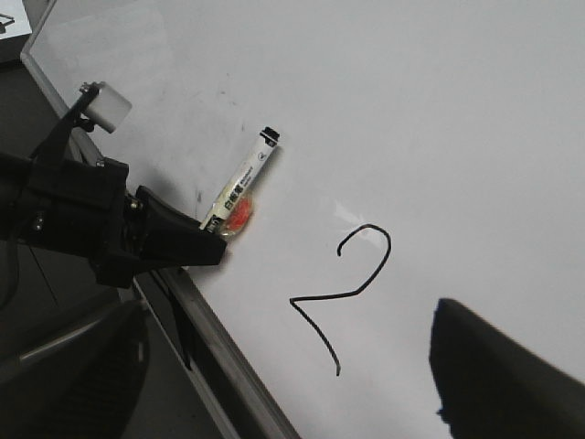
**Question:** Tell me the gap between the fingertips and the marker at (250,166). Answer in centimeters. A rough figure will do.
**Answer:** 24 cm

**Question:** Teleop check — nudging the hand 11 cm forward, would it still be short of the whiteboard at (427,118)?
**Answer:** yes

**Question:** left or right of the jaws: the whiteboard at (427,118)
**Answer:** right

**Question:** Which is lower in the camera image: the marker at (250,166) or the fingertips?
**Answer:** the fingertips

